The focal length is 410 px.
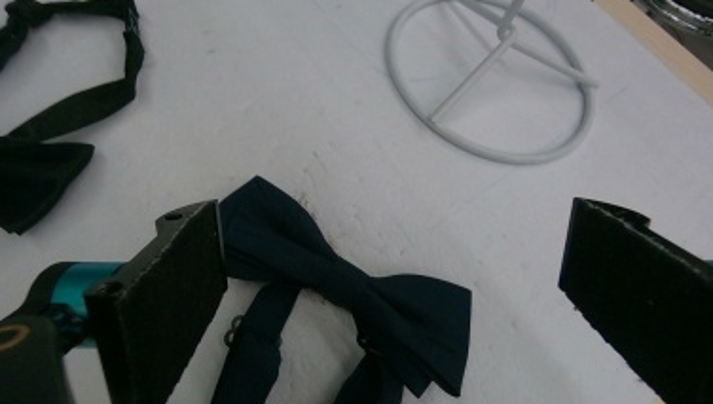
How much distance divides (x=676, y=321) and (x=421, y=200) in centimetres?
14.4

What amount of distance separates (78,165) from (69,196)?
1.6 cm

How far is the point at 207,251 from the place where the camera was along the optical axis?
0.090 meters

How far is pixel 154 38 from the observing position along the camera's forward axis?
0.221 m

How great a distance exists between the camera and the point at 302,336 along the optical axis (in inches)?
6.64

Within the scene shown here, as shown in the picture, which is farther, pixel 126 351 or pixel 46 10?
pixel 46 10

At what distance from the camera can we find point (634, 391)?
18.8 cm

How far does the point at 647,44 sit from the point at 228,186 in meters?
0.343

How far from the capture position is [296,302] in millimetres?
174

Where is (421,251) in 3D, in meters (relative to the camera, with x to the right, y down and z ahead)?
(0.031, 0.024, 0.198)

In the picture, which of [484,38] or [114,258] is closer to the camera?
[114,258]

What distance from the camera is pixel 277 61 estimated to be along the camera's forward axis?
231 millimetres

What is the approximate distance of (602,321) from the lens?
88 mm

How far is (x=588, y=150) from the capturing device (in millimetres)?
251

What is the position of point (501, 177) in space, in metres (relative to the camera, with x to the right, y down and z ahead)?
(0.079, -0.013, 0.228)

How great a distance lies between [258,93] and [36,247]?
0.400 ft

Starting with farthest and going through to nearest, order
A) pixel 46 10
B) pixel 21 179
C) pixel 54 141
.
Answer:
1. pixel 46 10
2. pixel 54 141
3. pixel 21 179

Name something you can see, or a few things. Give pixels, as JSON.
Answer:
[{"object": "navy bow tie", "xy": [346, 287]}]
